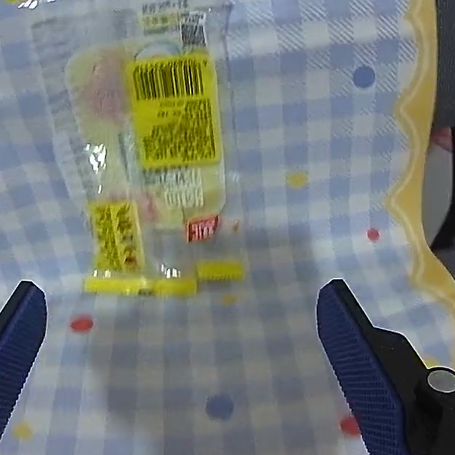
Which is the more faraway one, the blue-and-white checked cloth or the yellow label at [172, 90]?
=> the yellow label
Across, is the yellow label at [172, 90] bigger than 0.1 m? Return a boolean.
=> false
